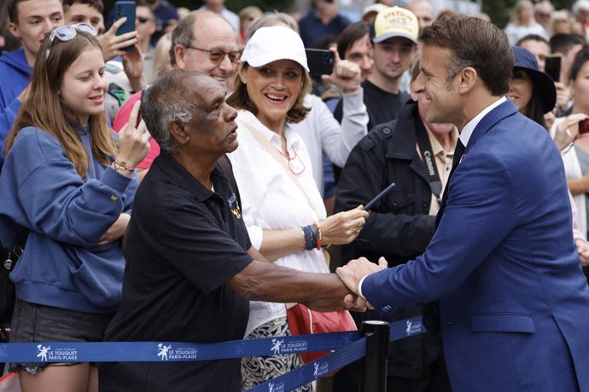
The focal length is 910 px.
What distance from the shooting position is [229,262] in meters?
3.73

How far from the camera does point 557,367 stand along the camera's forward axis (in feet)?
12.3

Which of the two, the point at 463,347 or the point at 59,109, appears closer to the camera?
the point at 463,347

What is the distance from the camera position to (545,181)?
3.73 m

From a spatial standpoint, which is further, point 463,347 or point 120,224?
point 120,224

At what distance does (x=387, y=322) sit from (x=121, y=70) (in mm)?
3164

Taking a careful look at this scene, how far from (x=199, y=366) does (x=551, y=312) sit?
4.86 feet

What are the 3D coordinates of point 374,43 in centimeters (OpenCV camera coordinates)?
(66, -127, 757)

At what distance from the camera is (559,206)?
379 centimetres

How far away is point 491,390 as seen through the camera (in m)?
3.85

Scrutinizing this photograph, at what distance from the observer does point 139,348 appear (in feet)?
12.5

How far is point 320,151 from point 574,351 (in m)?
3.14

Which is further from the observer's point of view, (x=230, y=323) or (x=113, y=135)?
(x=113, y=135)

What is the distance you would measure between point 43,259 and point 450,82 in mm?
2118

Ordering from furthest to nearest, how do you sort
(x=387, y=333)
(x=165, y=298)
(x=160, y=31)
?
(x=160, y=31)
(x=387, y=333)
(x=165, y=298)

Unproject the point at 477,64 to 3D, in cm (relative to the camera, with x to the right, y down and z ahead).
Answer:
(78, -56, 388)

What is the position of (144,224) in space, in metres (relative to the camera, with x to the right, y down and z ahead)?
(-0.61, 0.12, 3.74)

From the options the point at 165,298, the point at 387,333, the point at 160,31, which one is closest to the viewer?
the point at 165,298

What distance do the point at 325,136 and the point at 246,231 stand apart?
2460mm

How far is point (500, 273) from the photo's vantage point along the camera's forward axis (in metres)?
3.77

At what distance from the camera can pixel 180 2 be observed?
18.8 m

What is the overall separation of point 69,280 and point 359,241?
184 cm

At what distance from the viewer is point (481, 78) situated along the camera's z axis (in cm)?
391
